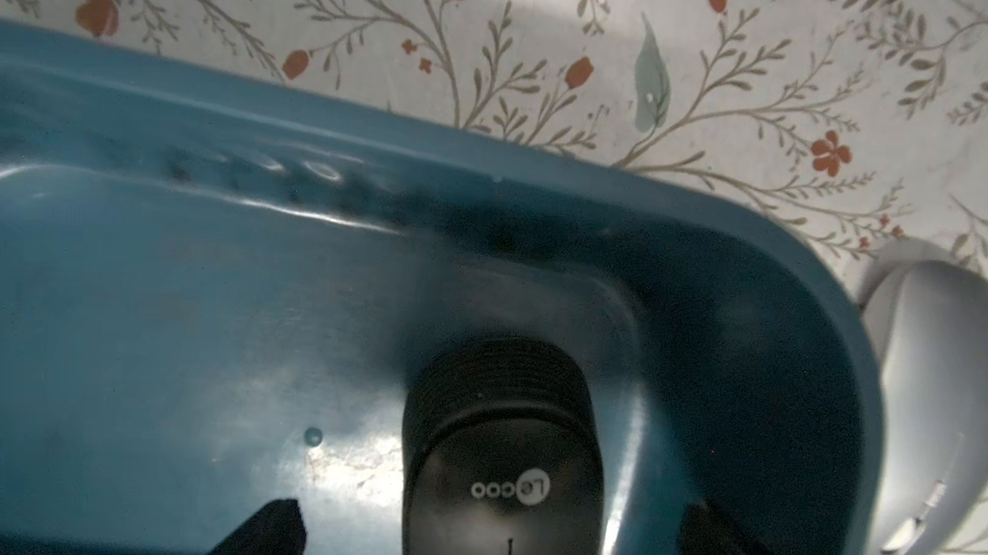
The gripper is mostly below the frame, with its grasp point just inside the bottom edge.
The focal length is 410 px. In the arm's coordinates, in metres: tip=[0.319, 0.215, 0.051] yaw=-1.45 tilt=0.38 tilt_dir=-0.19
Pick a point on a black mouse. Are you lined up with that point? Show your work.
Black mouse: at (502, 487)
Going straight down, the gripper lands at: (494, 499)
Offset right in the picture: about 0.002 m
Offset up in the picture: about 0.003 m
Picture right, in the arm's axes = (cos(yaw), sin(yaw)) = (cos(-1.45), sin(-1.45)) = (0.121, -0.993)
Picture up, in the arm's axes = (-sin(yaw), cos(yaw)) = (0.993, 0.121)
Move = offset right * picture right + offset up * picture up = 0.002 * (0.121, -0.993) + 0.003 * (0.993, 0.121) = (0.003, -0.002) m
Goal = tip + move = (0.319, 0.215) + (0.003, -0.002) = (0.322, 0.213) m
Length of the move = sqrt(0.003^2 + (-0.002)^2) = 0.004 m
Lined up (within 0.02 m)? 0.004 < 0.02, so yes
